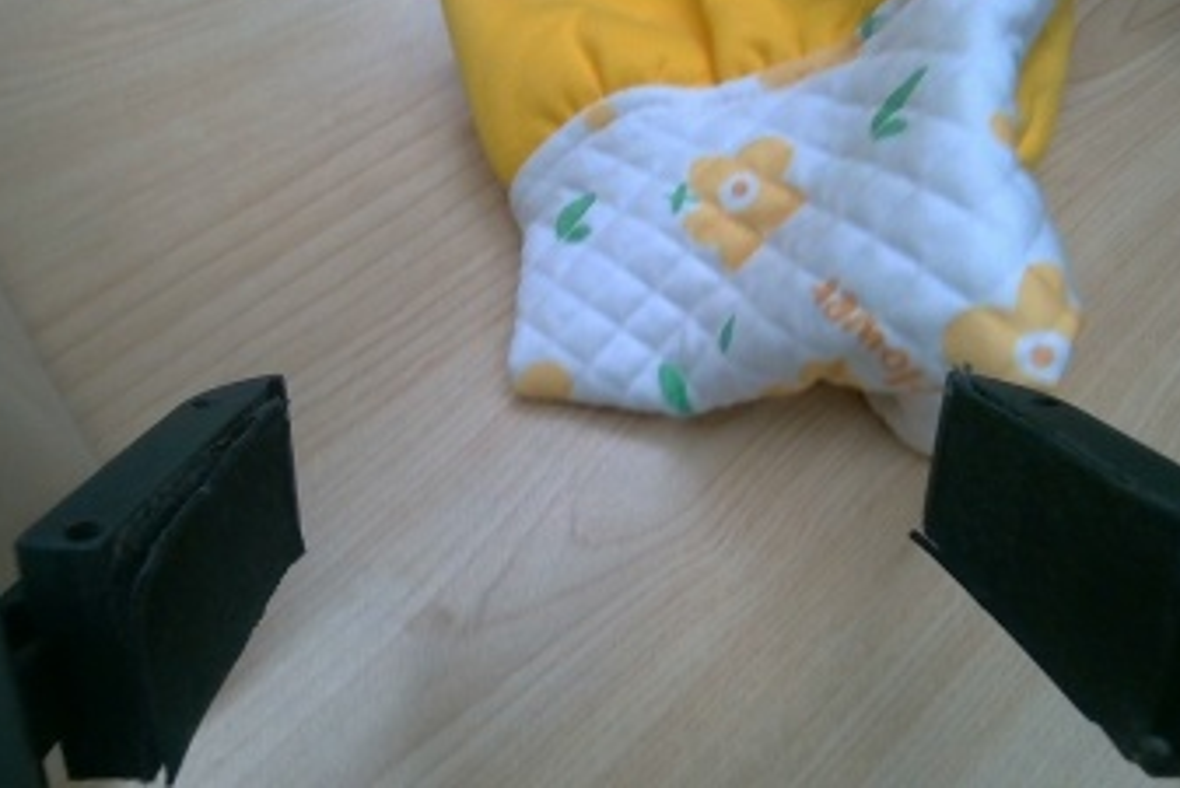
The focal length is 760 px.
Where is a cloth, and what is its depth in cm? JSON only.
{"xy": [765, 113], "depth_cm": 17.6}
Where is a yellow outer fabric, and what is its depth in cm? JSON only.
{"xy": [579, 22], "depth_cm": 19.3}
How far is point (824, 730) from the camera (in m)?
0.155
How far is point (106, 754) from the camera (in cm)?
6.5
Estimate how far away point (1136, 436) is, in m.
0.188
